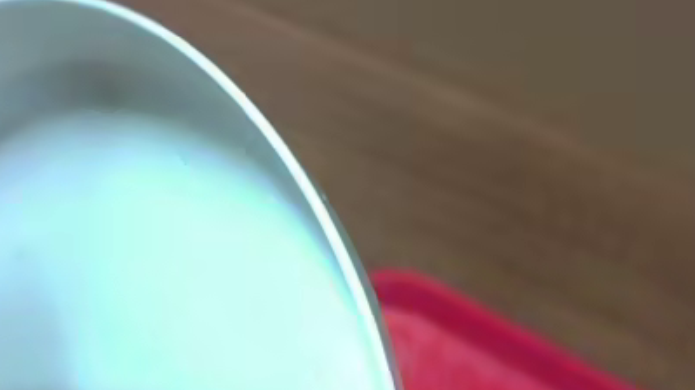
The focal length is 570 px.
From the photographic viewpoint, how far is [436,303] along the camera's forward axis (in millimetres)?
275

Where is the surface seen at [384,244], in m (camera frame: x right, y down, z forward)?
(0.021, 0.028, 0.312)

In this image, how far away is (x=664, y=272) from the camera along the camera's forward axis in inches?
12.27

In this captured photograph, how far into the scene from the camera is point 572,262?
0.312 meters

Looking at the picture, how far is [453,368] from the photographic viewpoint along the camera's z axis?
26.2 centimetres

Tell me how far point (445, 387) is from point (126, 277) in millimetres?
174

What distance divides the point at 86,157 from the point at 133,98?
20 mm

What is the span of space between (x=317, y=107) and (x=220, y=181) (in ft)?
0.889

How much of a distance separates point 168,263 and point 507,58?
310mm

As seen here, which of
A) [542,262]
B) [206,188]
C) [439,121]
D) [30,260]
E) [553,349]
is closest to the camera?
[206,188]

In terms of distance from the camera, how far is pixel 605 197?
1.139 ft

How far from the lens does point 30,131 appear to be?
0.464ft

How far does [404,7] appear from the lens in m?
0.390

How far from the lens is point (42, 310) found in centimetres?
14.0

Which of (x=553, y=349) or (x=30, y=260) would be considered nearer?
(x=30, y=260)

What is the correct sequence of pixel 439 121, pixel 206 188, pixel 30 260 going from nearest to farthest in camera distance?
pixel 206 188, pixel 30 260, pixel 439 121

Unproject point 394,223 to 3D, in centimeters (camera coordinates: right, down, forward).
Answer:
(2.8, 1.7, 32.3)

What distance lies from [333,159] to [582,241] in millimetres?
158

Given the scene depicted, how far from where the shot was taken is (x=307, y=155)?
1.156ft

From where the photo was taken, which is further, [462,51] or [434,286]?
[462,51]

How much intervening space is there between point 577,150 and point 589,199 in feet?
0.143

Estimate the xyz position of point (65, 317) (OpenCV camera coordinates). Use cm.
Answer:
(-6.5, 2.9, 13.6)

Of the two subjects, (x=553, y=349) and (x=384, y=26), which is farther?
(x=384, y=26)
